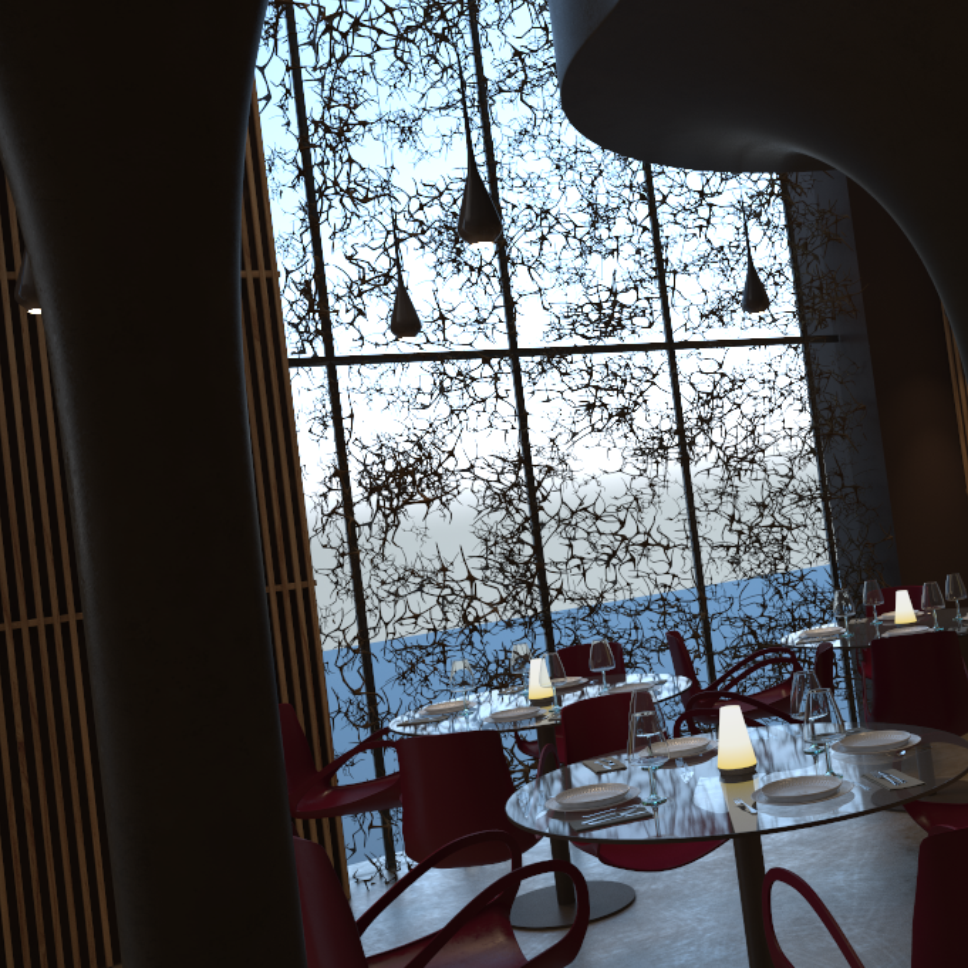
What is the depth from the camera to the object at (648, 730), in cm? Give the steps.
Edges: (642, 690), (652, 770)
Actual span across the line of sight ≈ 30.8 cm
Span in the image = sqrt((652 - 642)^2 + (770 - 690)^2) = 81 px
Focal length ≈ 1260 px
Distance from the camera = focal length * actual span / span in the image = 1260 * 30.8 / 81 = 479.1 cm
